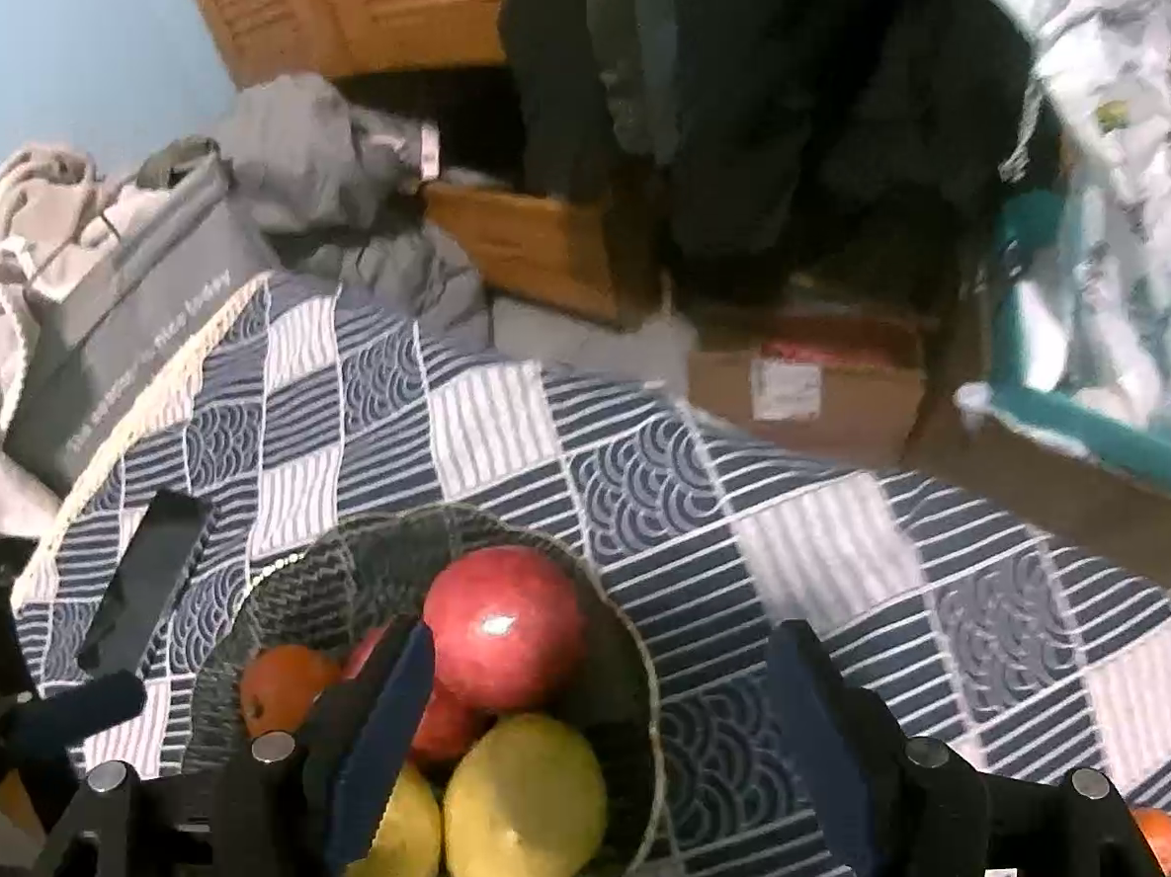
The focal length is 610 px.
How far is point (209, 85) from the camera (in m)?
0.775
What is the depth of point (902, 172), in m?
0.426
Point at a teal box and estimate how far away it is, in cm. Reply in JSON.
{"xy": [1076, 422], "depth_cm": 32.6}
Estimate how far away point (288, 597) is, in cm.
32.5
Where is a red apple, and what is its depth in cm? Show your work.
Position in the image: (505, 618)
Edge pixels: (486, 548), (525, 709)
Size in the image = sqrt((525 - 486)^2 + (709 - 548)^2) = 166 px
True size ≈ 6.6 cm
Distance = focal length * true size / size in the image = 610 * 6.6 / 166 = 24.3 cm
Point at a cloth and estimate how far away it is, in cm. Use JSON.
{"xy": [999, 640], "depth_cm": 23.6}
